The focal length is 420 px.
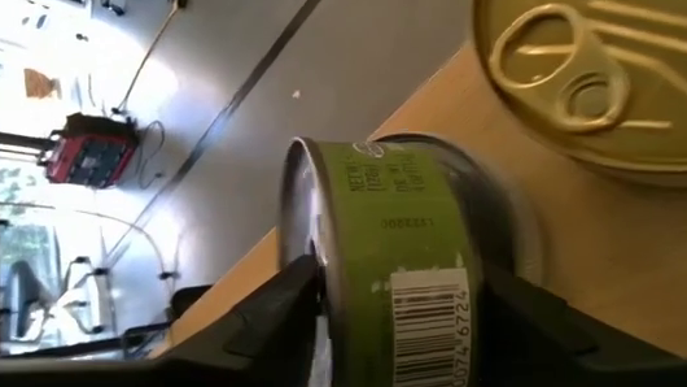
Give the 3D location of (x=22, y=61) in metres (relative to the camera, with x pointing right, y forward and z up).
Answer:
(-2.564, 3.381, 1.050)

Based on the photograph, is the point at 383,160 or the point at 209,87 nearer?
the point at 383,160

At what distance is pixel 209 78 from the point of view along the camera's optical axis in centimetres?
222.0

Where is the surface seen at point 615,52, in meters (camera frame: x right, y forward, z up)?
(0.057, 0.087, 0.029)

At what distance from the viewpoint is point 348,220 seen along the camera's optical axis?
84mm

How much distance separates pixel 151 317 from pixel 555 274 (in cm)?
265.8

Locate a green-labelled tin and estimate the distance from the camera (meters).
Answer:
(398, 277), 0.081 meters

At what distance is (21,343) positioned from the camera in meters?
2.572

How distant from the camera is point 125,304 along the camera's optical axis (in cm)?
267.8

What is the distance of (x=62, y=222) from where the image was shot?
9.772 feet

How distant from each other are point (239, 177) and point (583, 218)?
189.7 centimetres

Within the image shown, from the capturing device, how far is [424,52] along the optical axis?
1.310 metres

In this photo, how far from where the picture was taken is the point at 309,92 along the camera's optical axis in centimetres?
167.6

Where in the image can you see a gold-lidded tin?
[620, 61]

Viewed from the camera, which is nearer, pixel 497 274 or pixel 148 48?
pixel 497 274

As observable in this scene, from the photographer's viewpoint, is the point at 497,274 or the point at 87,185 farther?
the point at 87,185

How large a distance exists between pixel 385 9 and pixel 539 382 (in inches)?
60.05

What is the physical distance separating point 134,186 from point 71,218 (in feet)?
2.340

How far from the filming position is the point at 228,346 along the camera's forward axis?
61 millimetres
